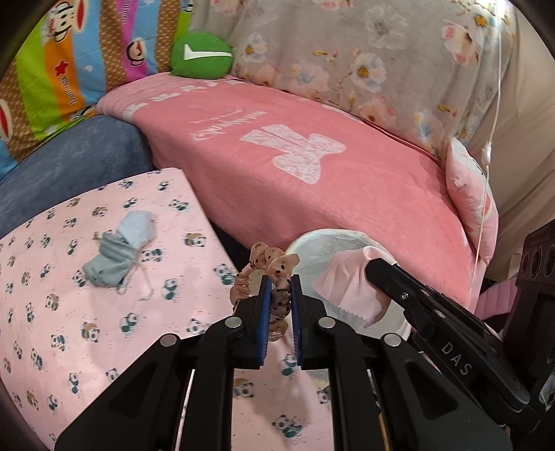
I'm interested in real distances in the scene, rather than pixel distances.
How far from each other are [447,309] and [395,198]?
0.409 m

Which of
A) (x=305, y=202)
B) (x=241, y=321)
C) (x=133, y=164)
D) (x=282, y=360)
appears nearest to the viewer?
(x=241, y=321)

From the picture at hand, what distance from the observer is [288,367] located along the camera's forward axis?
0.740ft

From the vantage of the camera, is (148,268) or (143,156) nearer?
(148,268)

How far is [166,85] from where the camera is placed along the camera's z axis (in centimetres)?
68.5

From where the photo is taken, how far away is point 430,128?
26.79 inches

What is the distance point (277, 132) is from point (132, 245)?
45.3 cm

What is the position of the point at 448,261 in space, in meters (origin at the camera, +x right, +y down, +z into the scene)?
(0.380, 0.078, 0.375)

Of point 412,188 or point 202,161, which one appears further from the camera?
point 412,188

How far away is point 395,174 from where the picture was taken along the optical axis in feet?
1.795

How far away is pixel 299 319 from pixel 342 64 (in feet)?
3.205

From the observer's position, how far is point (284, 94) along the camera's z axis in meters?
0.853

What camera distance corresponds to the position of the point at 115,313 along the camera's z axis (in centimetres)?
20.6

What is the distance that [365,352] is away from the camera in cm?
6.5

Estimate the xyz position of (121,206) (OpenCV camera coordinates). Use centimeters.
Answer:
(-30.2, -3.9, 31.8)

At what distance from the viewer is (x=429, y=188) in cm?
55.2
